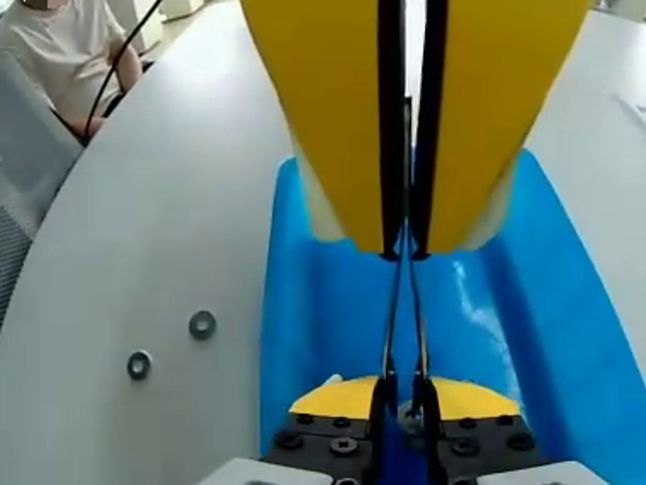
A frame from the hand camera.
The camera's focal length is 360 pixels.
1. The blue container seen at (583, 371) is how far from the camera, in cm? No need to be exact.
Around 10 cm
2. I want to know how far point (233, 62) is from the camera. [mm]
Around 381 mm
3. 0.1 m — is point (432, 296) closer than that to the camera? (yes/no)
No
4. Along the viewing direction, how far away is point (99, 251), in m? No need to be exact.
Around 0.22 m
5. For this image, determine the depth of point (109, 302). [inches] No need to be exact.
Around 7 in
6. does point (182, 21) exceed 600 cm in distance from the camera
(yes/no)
No
